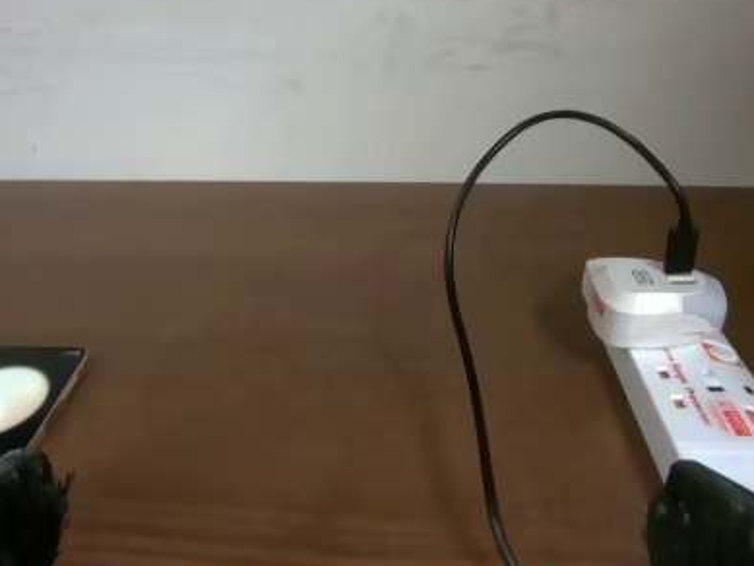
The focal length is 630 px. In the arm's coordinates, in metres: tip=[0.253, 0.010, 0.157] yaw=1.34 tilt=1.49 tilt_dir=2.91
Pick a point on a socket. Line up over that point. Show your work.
Socket: at (710, 392)
Spot straight below the gripper: below the image
Error right in the image ~ 0.174 m
Error up in the image ~ 0.181 m
Image right, in the arm's axes = (cos(yaw), sin(yaw)) = (cos(1.34), sin(1.34)) = (0.229, 0.973)
Image up, in the arm's axes = (-sin(yaw), cos(yaw)) = (-0.973, 0.229)
Move = error right * image right + error up * image up = 0.174 * (0.229, 0.973) + 0.181 * (-0.973, 0.229) = (-0.136, 0.211) m
Target = tip + move = (0.253, 0.010) + (-0.136, 0.211) = (0.117, 0.221) m
Length of the move = sqrt((-0.136)**2 + 0.211**2) = 0.251 m
Lined up already (within 0.02 m)? 0.251 >= 0.02, so no
